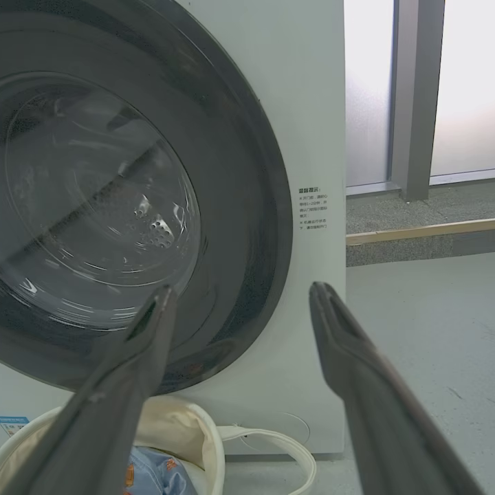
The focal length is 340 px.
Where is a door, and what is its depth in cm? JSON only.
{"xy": [244, 227], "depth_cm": 34.1}
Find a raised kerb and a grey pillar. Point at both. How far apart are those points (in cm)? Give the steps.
Raised kerb: pixel (492, 223), depth: about 103.1 cm
Grey pillar: pixel (412, 95), depth: about 111.9 cm
Offset in the image plane: about 48.1 cm
Depth offset = 111.9 - 103.1 = 8.8 cm
Total distance = sqrt(offset in the image plane^2 + depth offset^2) = sqrt(48.1^2 + 8.8^2) = 48.9 cm
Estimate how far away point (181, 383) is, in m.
0.43
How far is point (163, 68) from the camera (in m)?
0.28
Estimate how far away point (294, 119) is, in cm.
32.3
